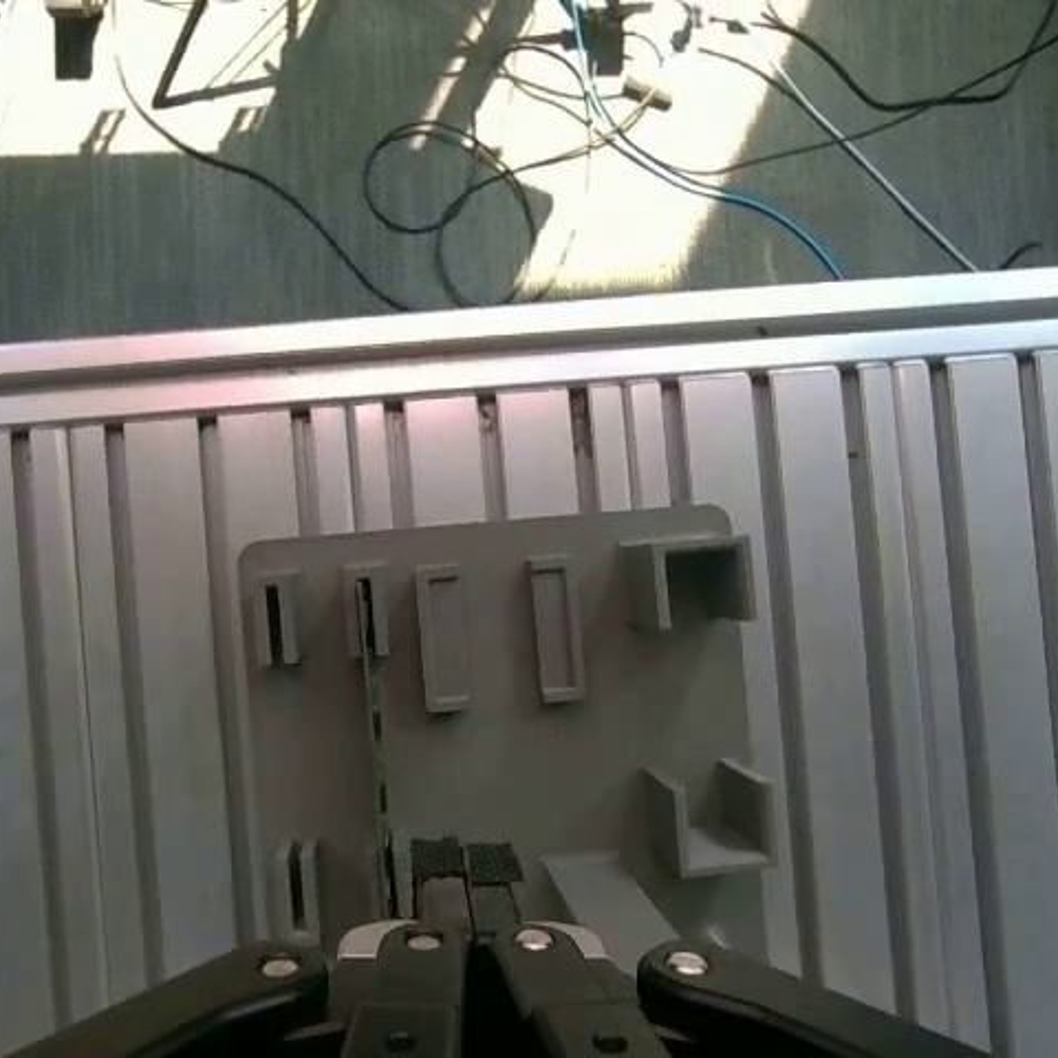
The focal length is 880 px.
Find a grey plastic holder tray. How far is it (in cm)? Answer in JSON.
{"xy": [556, 660], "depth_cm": 35.4}
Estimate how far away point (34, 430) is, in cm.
36.9
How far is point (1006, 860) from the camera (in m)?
0.37
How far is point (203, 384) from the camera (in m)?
0.37
